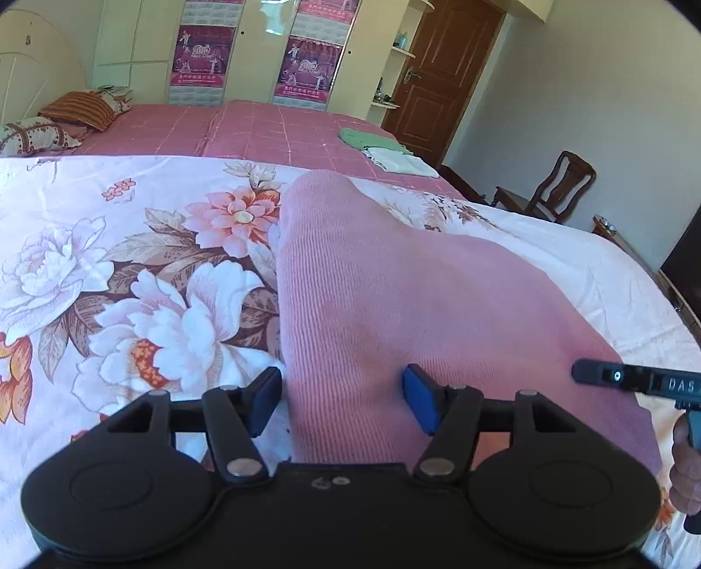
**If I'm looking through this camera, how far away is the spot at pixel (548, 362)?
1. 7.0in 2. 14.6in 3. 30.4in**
1

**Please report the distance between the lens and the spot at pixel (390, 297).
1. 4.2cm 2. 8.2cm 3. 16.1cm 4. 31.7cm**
3

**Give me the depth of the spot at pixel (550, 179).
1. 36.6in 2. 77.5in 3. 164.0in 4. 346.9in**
2

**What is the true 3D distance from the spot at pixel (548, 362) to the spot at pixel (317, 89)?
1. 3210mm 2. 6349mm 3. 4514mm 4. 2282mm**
4

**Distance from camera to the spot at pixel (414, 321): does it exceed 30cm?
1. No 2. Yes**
1

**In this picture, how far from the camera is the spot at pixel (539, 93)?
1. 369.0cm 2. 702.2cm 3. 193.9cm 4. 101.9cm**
3

